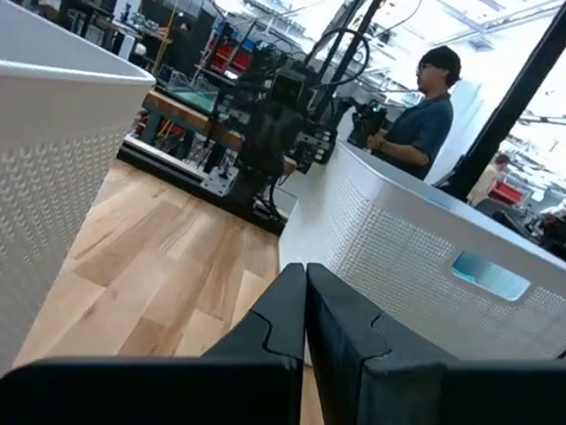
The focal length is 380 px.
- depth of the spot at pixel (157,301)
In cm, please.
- 39.4 centimetres
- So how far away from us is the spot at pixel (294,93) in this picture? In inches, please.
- 22.0 inches
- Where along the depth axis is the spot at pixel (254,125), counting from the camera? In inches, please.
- 21.4 inches
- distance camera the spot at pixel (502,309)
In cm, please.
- 38.3 centimetres
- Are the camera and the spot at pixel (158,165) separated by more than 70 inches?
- nope
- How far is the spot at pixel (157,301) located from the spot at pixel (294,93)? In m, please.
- 0.345 metres
